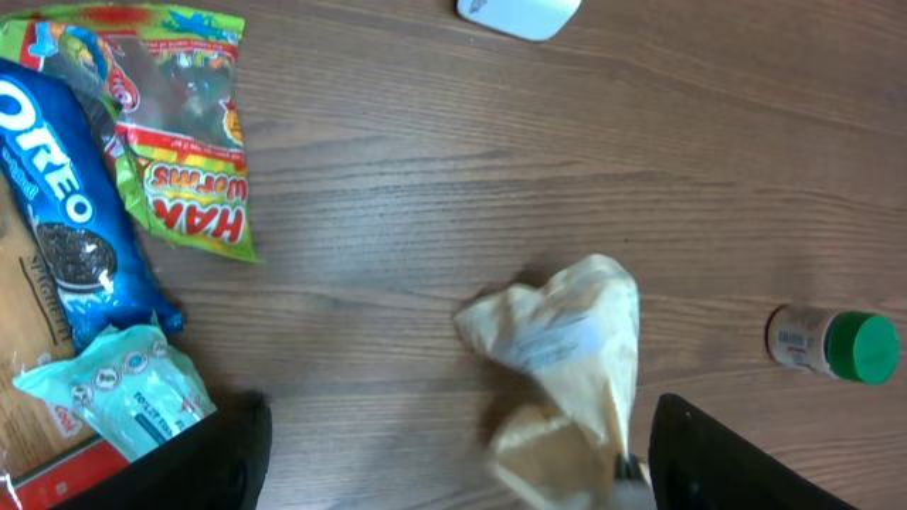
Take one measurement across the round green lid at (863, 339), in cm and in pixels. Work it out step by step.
Actual size ≈ 6.6 cm
Edges: (857, 382), (868, 313)
Size in pixels = √((868 - 857)² + (382 - 313)²) = 70 px
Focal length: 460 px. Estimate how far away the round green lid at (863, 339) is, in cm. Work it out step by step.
Depth = focal length · actual size / size in pixels = 460 · 6.6 / 70 = 43.4 cm
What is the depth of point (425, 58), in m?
0.37
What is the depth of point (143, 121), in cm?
24.3
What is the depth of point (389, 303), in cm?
36.2
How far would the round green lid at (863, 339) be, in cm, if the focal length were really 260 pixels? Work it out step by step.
Depth = focal length · actual size / size in pixels = 260 · 6.6 / 70 = 24.5 cm
